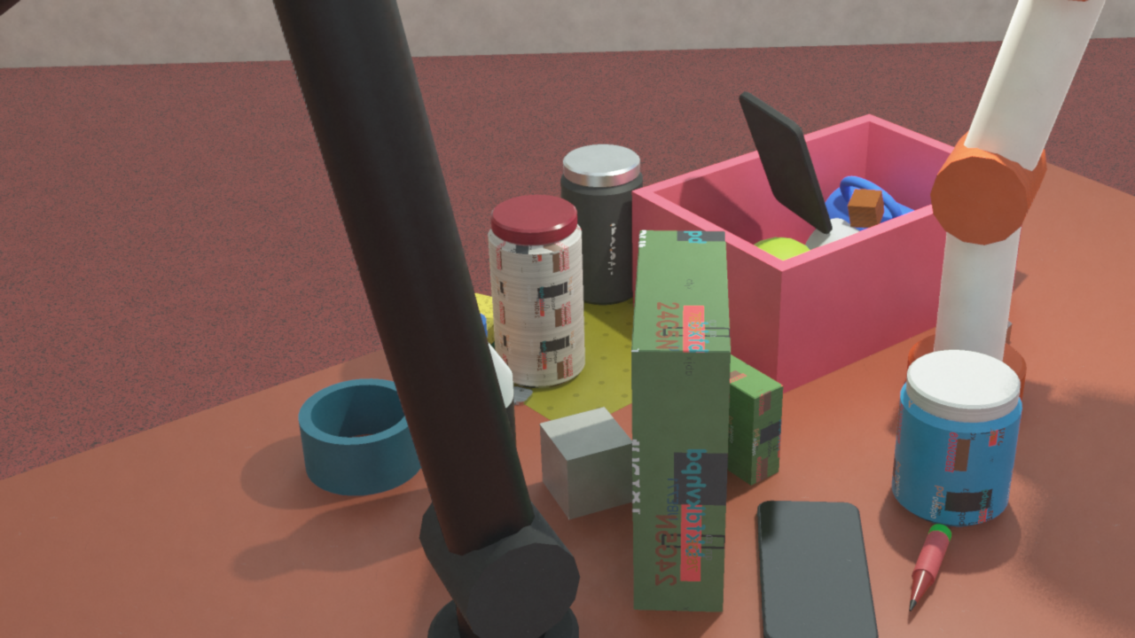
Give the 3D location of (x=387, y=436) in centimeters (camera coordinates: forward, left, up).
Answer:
(109.5, 13.7, -9.0)

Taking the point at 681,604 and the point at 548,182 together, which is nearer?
the point at 681,604

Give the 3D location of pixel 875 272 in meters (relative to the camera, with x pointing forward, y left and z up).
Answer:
(1.227, -0.264, 0.040)

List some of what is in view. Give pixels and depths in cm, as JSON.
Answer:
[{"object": "block", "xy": [586, 462], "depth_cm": 105.8}, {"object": "jar", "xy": [957, 438], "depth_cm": 101.1}]

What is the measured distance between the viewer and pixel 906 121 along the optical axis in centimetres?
344.8

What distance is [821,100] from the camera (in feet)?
11.770

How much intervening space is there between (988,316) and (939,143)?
284mm

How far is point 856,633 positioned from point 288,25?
0.544 meters

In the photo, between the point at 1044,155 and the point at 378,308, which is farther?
the point at 1044,155

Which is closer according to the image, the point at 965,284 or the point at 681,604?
the point at 681,604

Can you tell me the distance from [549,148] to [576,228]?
2.197m

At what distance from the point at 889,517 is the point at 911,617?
0.111m

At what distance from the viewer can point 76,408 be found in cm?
243.9

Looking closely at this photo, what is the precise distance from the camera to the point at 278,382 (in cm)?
249.2

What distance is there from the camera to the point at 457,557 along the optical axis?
2.827ft

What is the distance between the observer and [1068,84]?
105.0 cm

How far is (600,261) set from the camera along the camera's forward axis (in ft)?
4.379

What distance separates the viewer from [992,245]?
1.113m
